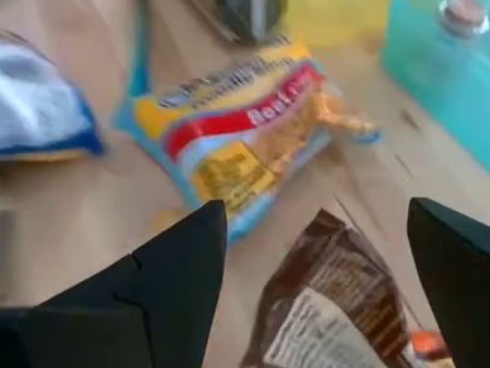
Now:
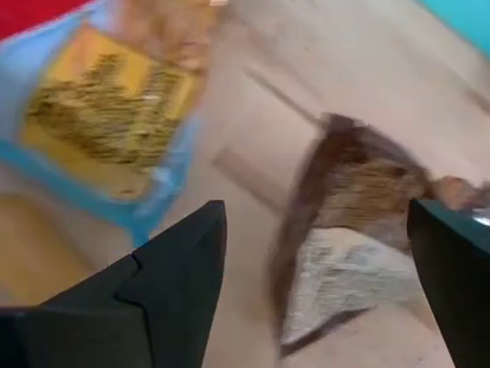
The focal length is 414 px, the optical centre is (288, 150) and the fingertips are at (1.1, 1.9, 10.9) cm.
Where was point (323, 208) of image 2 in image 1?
[316, 276]
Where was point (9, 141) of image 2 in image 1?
[187, 179]
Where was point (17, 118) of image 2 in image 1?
[193, 170]
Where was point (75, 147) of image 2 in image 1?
[208, 189]
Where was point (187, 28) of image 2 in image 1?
[281, 152]
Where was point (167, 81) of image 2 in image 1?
[260, 173]
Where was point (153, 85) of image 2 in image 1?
[252, 173]
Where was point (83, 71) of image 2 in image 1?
[227, 157]
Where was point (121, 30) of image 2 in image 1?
[252, 146]
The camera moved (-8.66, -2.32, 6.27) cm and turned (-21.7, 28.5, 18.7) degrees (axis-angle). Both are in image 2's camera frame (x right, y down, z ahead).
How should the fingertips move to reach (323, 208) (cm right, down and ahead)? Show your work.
In image 1: (316, 276)
Lens distortion: small
Without the rotation = (316, 276) rotated by (21.7, -28.5, -18.7) degrees = (119, 138)
Parallax in x = 119 - 323 = -204 px
Pixels from centre = 119 - 288 = -169 px
Depth = (focal length × move right - pixels from centre × move ahead) / parallax = (414 × (-8.66) - (-169) × 6.27) / (-204) = (-3585.24 - (-1059.63)) / (-204) = -2525.61 / (-204) = 12.4 cm
Right of the camera = (x - centre x) × depth / focal length = (323 - 288) × 12.4 / 414 = 1.0 cm
Down from the camera = (y - centre y) × depth / focal length = (208 - 150) × 12.4 / 414 = 1.7 cm
From the fingertips = (right, down, depth) - fingertips = (1.0, 1.7, 12.4) - (1.1, 1.9, 10.9) = (-0.1, -0.2, 1.5) cm
Is that point where the fingertips would close? maybe
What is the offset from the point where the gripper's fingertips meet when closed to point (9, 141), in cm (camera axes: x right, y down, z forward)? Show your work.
In image 1: (187, 179)
Lens distortion: small
Without the rotation = (187, 179) rotated by (21.7, -28.5, -18.7) degrees = (-103, 87)
Parallax in x = -103 - 9 = -112 px
Pixels from centre = -103 - 288 = -391 px
Depth = (focal length × move right - pixels from centre × move ahead) / parallax = (414 × (-8.66) - (-391) × 6.27) / (-112) = (-3585.24 - (-2451.57)) / (-112) = -1133.67 / (-112) = 10.1 cm
Right of the camera = (x - centre x) × depth / focal length = (9 - 288) × 10.1 / 414 = -6.8 cm
Down from the camera = (y - centre y) × depth / focal length = (141 - 150) × 10.1 / 414 = -0.2 cm
From the fingertips = (right, down, depth) - fingertips = (-6.8, -0.2, 10.1) - (1.1, 1.9, 10.9) = (-7.9, -2.1, -0.8) cm
Is that point where the fingertips would close? no
